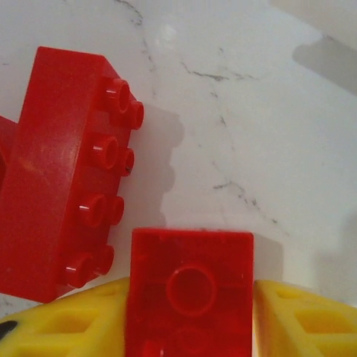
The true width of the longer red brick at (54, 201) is 3.3 cm.
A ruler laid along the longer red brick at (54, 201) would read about 6.3 cm.
